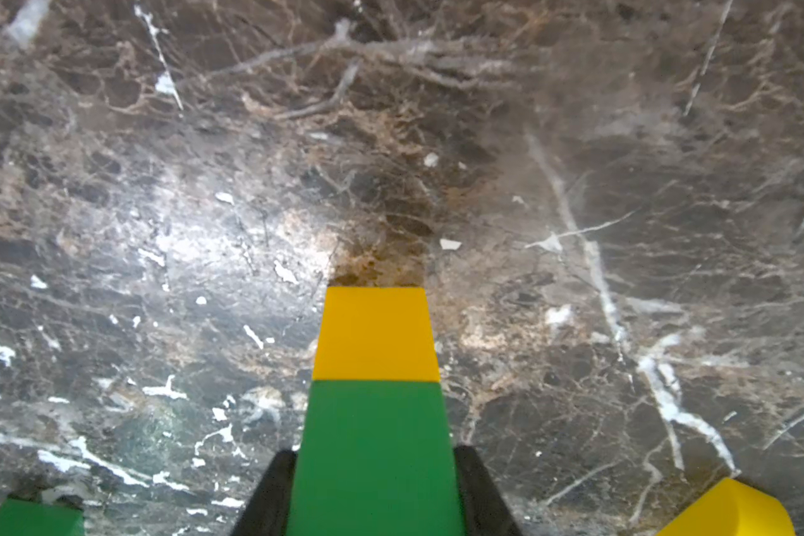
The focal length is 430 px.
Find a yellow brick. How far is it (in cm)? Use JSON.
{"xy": [375, 334], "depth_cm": 11.8}
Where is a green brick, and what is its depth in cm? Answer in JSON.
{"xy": [375, 462], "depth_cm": 8.4}
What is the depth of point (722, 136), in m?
0.119
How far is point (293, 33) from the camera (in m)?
0.108
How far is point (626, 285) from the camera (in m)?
0.138
